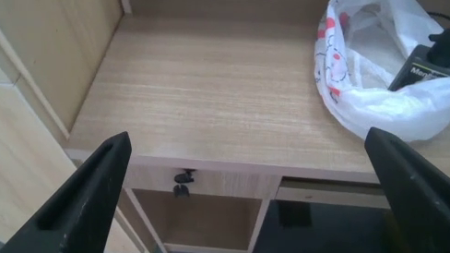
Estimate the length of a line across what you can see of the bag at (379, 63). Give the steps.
Physical size: about 25.5 cm
Endpoints: (328, 6), (440, 130)
Size in pixels = sqrt((440 - 328)^2 + (130 - 6)^2) = 167 px
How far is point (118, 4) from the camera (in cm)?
56.8
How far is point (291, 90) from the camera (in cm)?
49.0
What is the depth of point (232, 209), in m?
0.99
